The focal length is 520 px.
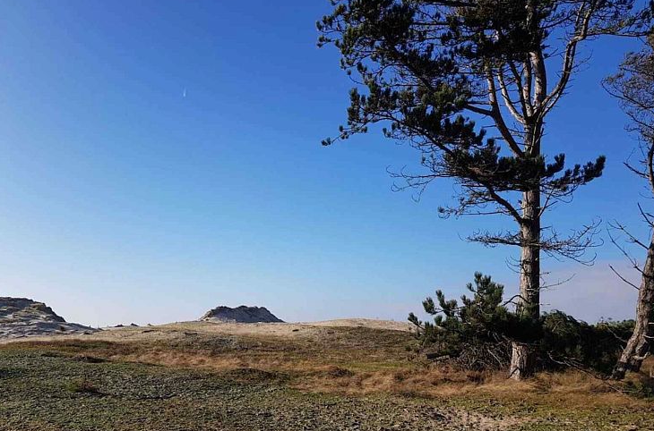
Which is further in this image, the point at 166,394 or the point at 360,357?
the point at 360,357

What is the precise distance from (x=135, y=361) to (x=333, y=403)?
1110 centimetres

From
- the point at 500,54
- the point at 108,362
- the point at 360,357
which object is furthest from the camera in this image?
the point at 360,357

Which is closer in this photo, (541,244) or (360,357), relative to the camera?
(541,244)

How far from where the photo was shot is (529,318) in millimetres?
11878

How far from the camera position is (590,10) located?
12.8 m

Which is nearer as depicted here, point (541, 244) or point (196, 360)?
point (541, 244)

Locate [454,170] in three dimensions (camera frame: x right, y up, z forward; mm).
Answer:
(3348, 1186, 13514)

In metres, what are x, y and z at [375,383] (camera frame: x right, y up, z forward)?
(1.33, -4.59, 14.10)

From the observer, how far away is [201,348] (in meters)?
24.2

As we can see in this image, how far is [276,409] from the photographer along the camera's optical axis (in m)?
10.4

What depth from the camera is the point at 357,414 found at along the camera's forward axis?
32.4 feet

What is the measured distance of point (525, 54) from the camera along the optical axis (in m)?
13.4

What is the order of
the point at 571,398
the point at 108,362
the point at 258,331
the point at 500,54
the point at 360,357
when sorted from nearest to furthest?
the point at 571,398, the point at 500,54, the point at 108,362, the point at 360,357, the point at 258,331

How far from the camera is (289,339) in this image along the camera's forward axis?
95.2 feet

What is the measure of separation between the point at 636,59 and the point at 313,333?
72.2 ft

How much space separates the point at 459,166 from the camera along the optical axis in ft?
43.6

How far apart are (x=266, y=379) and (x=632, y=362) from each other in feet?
31.2

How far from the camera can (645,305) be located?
1259 cm

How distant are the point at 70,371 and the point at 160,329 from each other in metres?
17.6

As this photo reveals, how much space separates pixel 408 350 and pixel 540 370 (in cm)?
376

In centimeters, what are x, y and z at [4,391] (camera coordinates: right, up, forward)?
(-724, -395, 1164)

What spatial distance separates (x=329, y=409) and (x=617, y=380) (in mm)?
6843
